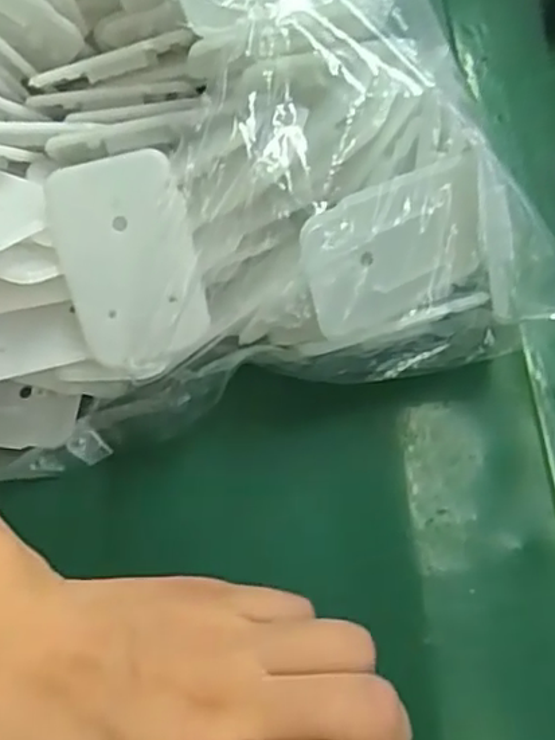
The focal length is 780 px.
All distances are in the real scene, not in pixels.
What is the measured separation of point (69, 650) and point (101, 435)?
0.302 ft

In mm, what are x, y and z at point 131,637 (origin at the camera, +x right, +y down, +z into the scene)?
(-40, 73, 212)

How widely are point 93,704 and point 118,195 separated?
0.506 feet

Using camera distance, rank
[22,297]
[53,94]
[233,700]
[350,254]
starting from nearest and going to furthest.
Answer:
[233,700], [350,254], [22,297], [53,94]

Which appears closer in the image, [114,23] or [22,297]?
[22,297]

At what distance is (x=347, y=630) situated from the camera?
0.726 feet

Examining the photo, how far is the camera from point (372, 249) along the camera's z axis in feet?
0.795

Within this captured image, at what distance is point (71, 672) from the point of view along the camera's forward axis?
0.671 ft

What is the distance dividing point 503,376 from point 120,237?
5.77 inches

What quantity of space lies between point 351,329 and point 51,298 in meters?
0.104

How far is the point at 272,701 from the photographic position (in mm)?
204

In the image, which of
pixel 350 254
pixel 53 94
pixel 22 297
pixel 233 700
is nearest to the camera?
pixel 233 700

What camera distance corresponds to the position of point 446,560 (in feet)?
0.871

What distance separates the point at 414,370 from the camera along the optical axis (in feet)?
0.897

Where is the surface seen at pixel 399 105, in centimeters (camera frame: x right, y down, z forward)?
(3.8, -8.3, 24.2)

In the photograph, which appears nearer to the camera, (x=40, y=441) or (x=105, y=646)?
(x=105, y=646)

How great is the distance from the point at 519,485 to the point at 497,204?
0.318ft

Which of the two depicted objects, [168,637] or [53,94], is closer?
[168,637]

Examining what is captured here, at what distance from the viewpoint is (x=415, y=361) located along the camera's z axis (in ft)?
0.893

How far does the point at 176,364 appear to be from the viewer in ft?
0.869

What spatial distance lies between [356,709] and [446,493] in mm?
91

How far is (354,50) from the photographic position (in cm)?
24.6

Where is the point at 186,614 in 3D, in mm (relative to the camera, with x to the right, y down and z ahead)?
(-26, 69, 220)
